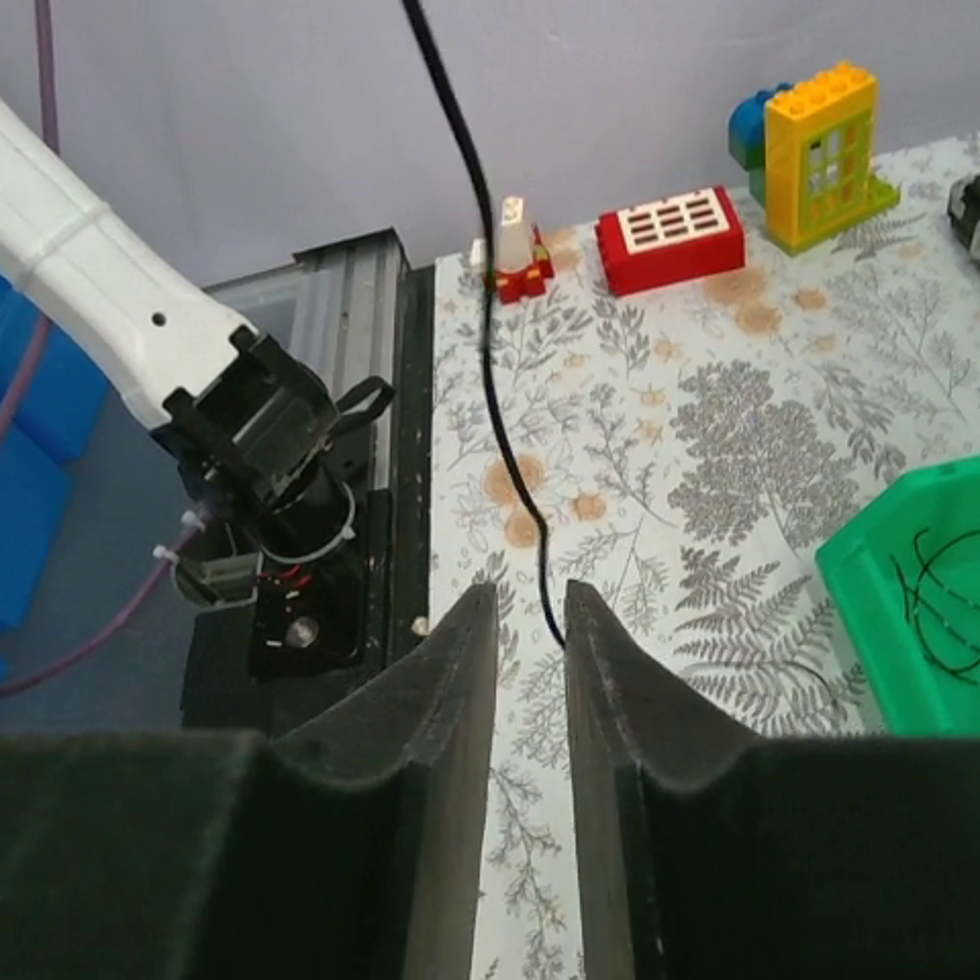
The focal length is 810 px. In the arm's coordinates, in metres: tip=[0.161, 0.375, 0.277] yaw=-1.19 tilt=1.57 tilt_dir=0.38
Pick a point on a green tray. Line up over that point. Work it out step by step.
Green tray: pixel (966, 644)
Going straight down, the gripper lands at: (659, 921)
Error right in the picture ≈ 0.157 m
Error up in the picture ≈ 0.110 m
Picture right, in the arm's axes = (cos(yaw), sin(yaw)) = (cos(-1.19), sin(-1.19)) = (0.372, -0.928)
Picture up, in the arm's axes = (-sin(yaw), cos(yaw)) = (0.928, 0.372)
Move = error right * picture right + error up * picture up = 0.157 * (0.372, -0.928) + 0.110 * (0.928, 0.372) = (0.160, -0.105) m
Goal = tip + move = (0.161, 0.375) + (0.160, -0.105) = (0.321, 0.270) m
Length of the move = sqrt(0.160^2 + (-0.105)^2) = 0.191 m
Lined up before moving (within 0.02 m)? 0.191 >= 0.02, so no
